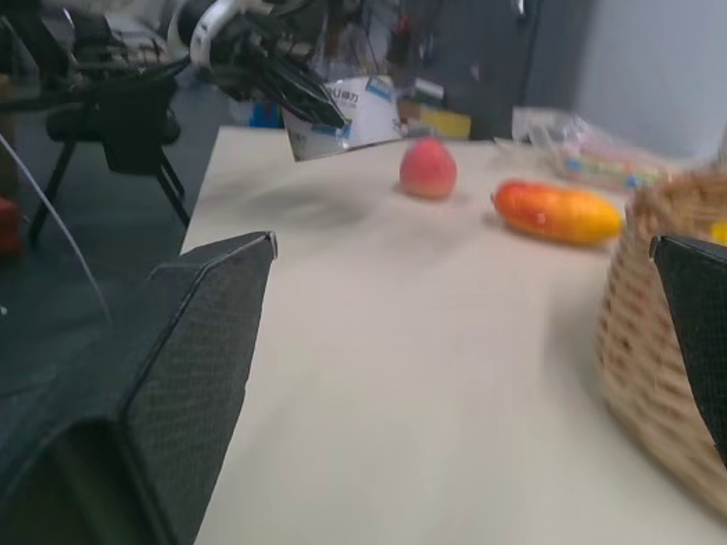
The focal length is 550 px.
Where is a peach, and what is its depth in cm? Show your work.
Pixel: (428, 172)
Edge pixels: (428, 137), (428, 197)
Apparent span = 197 - 137 = 60 px
Real span: about 5.7 cm
Distance = focal length * real span / apparent span = 550 * 5.7 / 60 = 52.2 cm
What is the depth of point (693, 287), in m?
0.088
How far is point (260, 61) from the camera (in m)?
0.367
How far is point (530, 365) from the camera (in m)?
0.287
